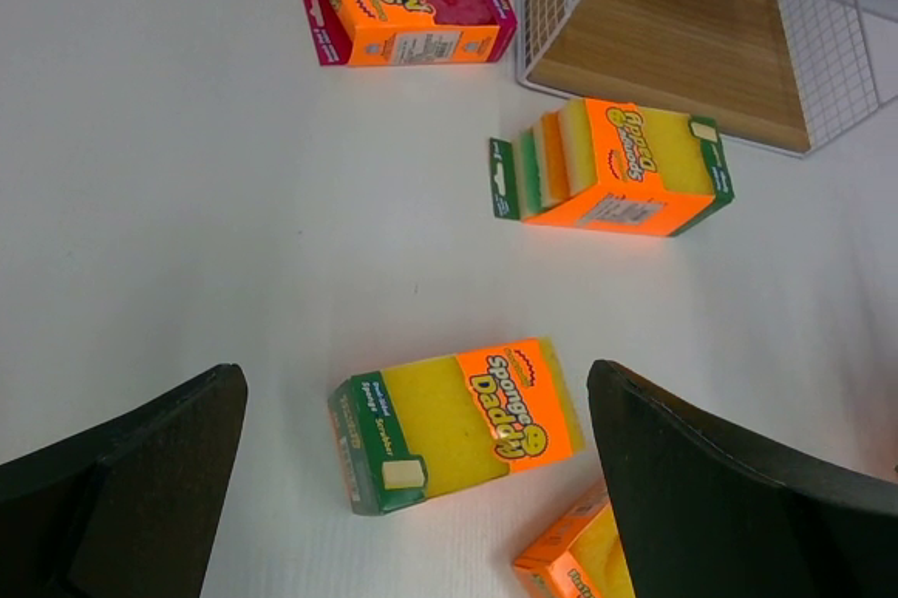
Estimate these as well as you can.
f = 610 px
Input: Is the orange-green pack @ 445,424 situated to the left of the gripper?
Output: no
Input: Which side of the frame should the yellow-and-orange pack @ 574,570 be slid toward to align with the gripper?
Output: left
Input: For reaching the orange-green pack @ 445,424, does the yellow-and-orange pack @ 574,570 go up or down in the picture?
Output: up
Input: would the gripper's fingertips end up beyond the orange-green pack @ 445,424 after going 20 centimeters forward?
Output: yes
